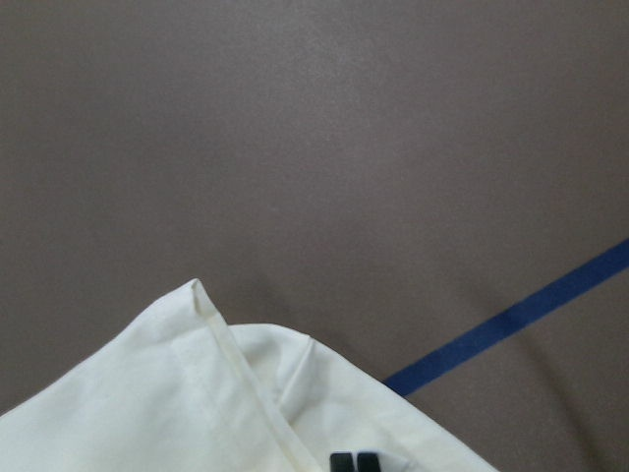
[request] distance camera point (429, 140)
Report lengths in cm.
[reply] Close to 19.9 centimetres.
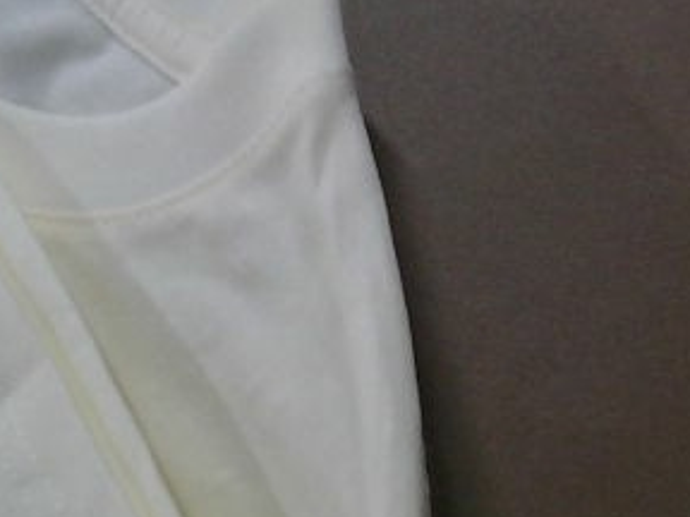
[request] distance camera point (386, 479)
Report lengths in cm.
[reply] Close to 19.3 centimetres.
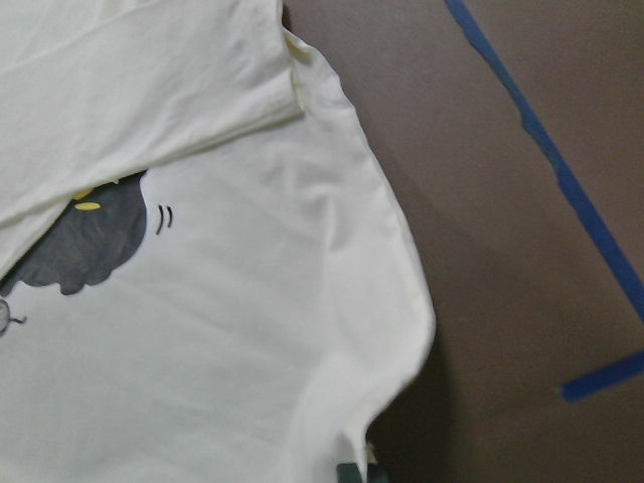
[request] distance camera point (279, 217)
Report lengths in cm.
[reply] Close to 31.1 centimetres.
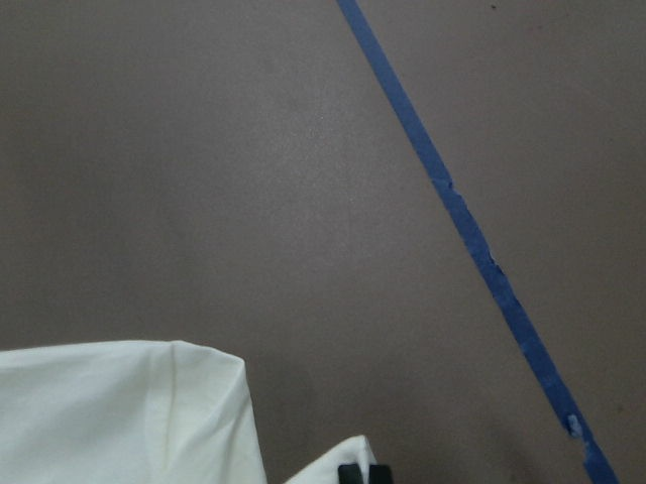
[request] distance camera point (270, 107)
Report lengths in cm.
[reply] Close to 24.4 centimetres.
